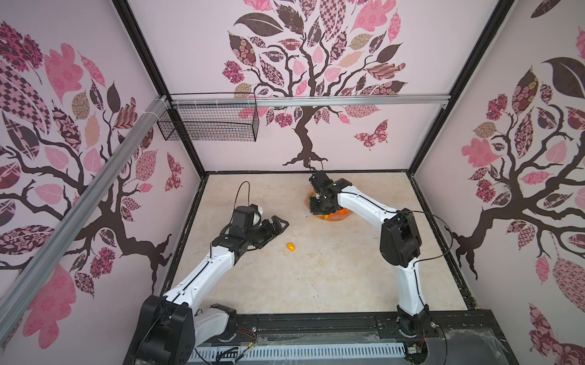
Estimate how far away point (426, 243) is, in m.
0.96
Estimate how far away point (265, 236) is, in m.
0.74
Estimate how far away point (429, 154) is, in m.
1.15
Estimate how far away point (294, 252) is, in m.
0.94
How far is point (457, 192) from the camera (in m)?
0.84
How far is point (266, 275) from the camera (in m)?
0.88
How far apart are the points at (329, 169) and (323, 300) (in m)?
0.69
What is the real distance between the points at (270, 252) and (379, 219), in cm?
53.5
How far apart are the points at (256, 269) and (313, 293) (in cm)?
24.5
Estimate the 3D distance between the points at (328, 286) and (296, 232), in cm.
26.3
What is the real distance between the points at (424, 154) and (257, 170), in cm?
90.8
